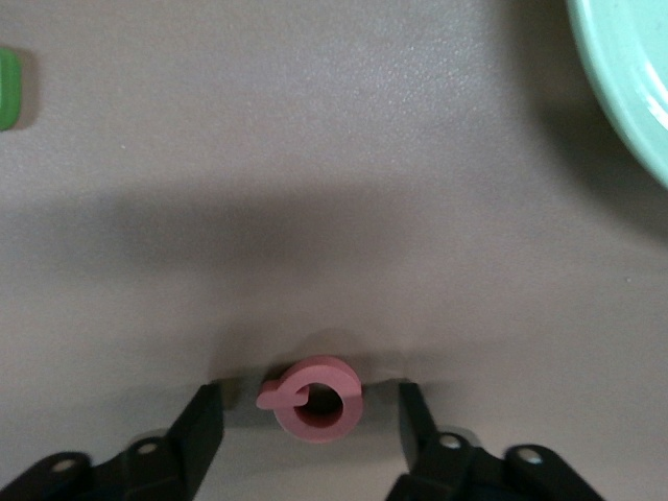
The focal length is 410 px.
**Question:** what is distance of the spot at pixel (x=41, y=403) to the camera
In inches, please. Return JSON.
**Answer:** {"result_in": 5.9}

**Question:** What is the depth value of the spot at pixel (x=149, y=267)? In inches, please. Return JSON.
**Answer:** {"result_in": 5.4}

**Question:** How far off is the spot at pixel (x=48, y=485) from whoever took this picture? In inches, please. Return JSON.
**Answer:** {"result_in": 3.7}

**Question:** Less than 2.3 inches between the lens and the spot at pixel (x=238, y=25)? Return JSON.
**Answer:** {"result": false}

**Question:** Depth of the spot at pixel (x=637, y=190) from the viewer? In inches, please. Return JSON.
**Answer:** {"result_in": 5.2}

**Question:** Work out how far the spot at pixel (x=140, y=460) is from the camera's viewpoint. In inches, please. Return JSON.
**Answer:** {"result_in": 4.1}

